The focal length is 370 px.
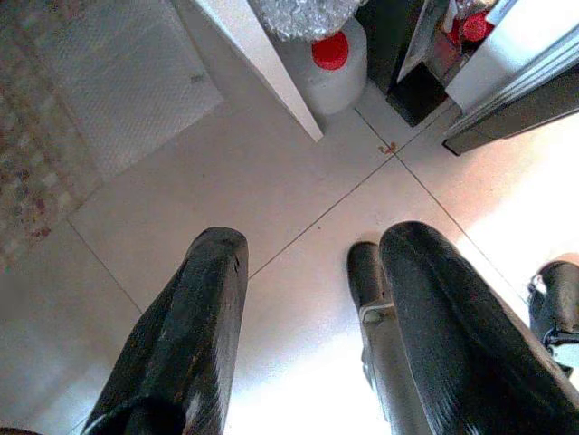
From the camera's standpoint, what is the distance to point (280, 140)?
65.2cm

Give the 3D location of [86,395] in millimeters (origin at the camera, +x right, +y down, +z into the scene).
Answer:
(-392, 340, 697)

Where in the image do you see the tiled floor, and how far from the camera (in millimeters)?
[227, 182], 665 millimeters

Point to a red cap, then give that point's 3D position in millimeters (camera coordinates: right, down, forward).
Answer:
[330, 53], at (45, -191, 430)

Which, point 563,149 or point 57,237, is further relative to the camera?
point 57,237

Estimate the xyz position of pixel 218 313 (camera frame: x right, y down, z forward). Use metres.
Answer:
(-0.013, 0.017, 0.066)

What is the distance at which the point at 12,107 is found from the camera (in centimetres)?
71.2

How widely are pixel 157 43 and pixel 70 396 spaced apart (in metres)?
0.688

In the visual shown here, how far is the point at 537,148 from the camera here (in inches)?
23.16

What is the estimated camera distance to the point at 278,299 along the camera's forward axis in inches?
25.80

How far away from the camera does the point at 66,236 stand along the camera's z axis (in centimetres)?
70.2

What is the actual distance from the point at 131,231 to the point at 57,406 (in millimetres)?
374

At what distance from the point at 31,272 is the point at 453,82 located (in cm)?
80.6

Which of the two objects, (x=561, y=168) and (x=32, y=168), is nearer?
(x=561, y=168)

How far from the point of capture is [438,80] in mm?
573

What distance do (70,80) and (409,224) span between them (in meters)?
0.795

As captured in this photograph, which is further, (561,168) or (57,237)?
(57,237)

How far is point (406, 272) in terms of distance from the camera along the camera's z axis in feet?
0.286

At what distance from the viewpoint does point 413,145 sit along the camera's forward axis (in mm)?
623
